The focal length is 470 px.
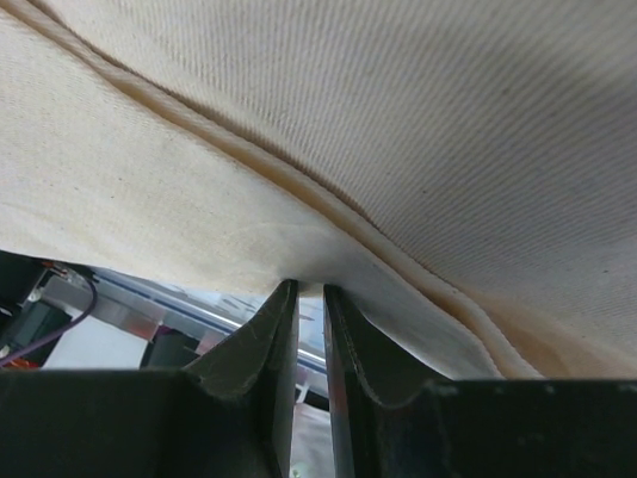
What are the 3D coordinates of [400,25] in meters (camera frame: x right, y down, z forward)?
(0.009, -0.022, 0.048)

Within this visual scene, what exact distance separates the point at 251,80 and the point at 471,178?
0.111ft

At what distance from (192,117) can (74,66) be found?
20mm

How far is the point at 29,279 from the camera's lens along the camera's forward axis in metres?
0.544

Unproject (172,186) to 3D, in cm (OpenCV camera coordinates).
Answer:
(-3.2, -1.2, 10.2)

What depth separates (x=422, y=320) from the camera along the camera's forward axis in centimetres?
11.1

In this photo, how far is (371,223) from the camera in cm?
8.8

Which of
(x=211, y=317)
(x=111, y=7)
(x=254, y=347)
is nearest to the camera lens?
(x=111, y=7)

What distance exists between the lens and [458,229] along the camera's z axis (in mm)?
79

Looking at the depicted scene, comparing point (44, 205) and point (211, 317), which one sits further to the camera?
point (211, 317)

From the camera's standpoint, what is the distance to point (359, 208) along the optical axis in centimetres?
8.6

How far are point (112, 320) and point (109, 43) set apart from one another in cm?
95.3

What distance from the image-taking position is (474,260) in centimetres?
8.6

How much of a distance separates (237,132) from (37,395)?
55mm

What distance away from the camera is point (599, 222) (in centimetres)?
6.3

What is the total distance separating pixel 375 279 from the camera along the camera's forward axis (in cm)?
10.8

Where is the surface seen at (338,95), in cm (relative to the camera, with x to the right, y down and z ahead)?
(0.3, -1.9, 6.2)

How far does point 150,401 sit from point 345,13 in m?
0.042

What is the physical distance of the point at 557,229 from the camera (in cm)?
6.9

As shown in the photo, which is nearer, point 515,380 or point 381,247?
point 515,380

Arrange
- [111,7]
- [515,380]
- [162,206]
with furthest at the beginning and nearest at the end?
[162,206] > [111,7] > [515,380]

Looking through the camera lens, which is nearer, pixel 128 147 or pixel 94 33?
pixel 94 33

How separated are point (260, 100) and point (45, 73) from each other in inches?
1.54
